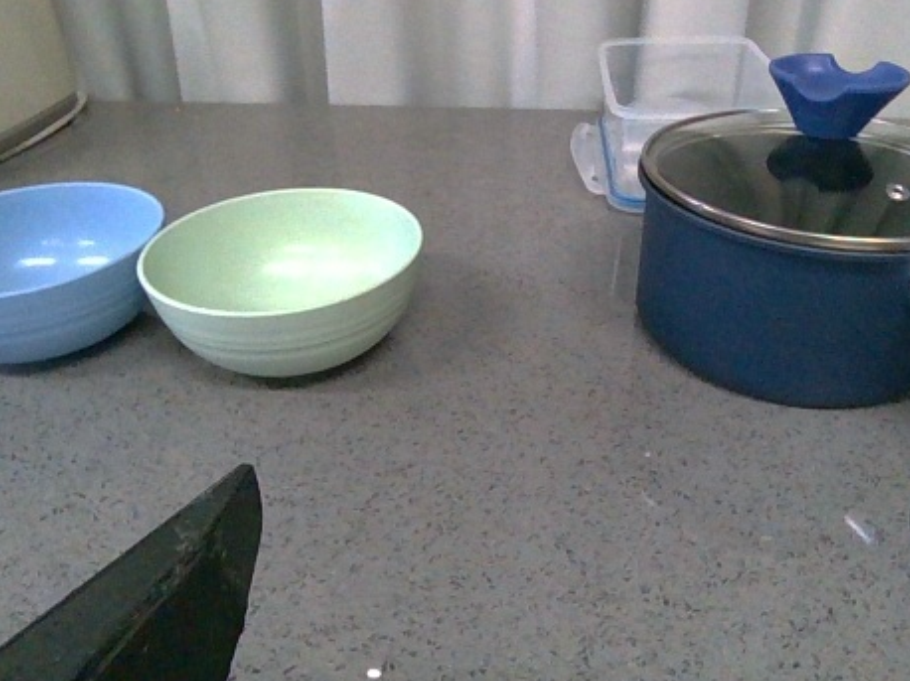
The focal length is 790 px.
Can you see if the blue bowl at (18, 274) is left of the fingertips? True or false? True
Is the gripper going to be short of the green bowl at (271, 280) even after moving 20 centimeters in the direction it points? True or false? True
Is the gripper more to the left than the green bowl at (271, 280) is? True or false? False
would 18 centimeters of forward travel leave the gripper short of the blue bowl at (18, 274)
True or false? True
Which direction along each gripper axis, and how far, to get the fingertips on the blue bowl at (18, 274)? Left by 28.4 centimeters, then down by 13.5 centimeters, then forward by 31.5 centimeters
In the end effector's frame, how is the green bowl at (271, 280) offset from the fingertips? Left by 14.0 centimeters, then down by 13.5 centimeters, then forward by 31.0 centimeters
